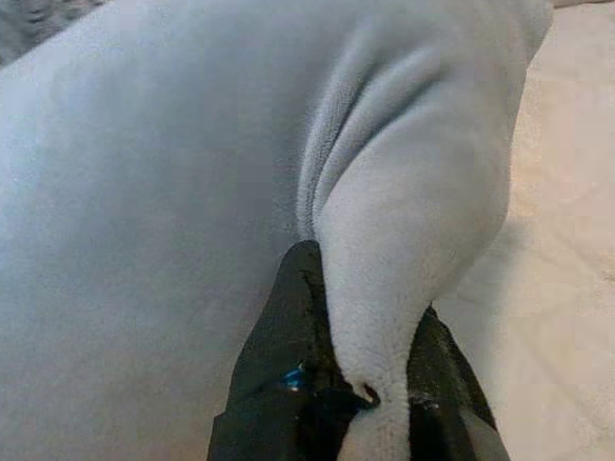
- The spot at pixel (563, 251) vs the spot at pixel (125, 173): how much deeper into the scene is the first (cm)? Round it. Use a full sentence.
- The spot at pixel (563, 251) is more remote from the camera than the spot at pixel (125, 173) by 26 cm.
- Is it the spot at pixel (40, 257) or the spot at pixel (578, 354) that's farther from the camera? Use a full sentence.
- Seen from the camera, of the spot at pixel (40, 257) and the spot at pixel (578, 354) the further one is the spot at pixel (578, 354).
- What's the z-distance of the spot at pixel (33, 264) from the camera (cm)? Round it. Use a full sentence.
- In camera coordinates, the spot at pixel (33, 264) has a depth of 9 cm.
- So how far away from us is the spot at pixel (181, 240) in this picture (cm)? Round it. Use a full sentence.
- In camera coordinates, the spot at pixel (181, 240) has a depth of 9 cm.
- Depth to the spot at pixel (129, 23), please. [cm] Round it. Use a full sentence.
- The distance between the camera and the spot at pixel (129, 23) comes out to 10 cm.
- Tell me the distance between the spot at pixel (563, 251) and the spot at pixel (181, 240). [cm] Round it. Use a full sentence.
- Measured point to point, the spot at pixel (563, 251) and the spot at pixel (181, 240) are 35 cm apart.
